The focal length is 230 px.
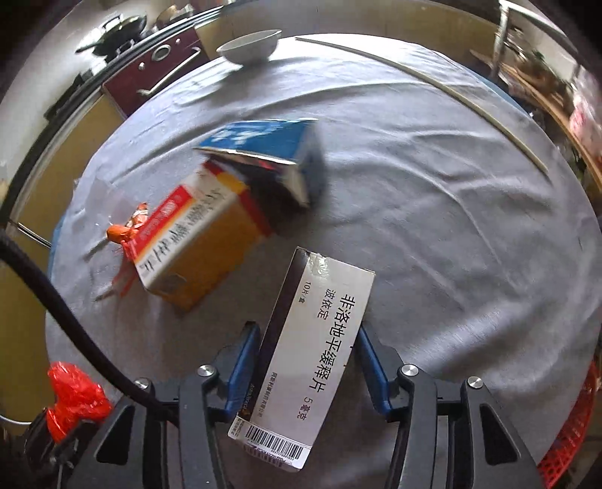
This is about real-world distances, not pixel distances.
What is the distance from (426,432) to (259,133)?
165mm

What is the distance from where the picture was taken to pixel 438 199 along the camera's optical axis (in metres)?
0.153

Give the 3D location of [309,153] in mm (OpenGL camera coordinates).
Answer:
(3, 69, -130)

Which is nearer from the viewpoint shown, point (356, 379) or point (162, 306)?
point (356, 379)

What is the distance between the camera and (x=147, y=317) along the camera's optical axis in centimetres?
16.1

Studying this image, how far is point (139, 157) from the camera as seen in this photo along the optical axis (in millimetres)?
258

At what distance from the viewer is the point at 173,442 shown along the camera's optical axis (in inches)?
4.74

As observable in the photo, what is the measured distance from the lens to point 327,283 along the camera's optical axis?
0.392 feet

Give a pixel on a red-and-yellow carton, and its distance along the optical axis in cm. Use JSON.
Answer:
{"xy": [196, 248], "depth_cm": 12.5}

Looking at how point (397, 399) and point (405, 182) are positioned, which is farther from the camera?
point (405, 182)

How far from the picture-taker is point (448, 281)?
13.2 cm

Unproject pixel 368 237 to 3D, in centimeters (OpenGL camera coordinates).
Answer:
(4.3, 1.9, -15.2)

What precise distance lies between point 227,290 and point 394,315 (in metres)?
0.113

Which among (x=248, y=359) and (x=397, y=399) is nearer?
(x=397, y=399)

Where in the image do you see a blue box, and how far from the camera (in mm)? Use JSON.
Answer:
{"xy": [271, 151], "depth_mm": 117}

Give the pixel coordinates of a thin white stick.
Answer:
[433,83]

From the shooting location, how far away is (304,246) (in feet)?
0.518

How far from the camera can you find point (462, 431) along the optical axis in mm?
50

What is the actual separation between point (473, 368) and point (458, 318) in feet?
0.118

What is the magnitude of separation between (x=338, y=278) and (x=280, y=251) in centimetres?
5.5

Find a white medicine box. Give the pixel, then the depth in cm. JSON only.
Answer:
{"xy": [312, 357], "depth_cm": 11.0}

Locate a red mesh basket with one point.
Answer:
(576, 433)
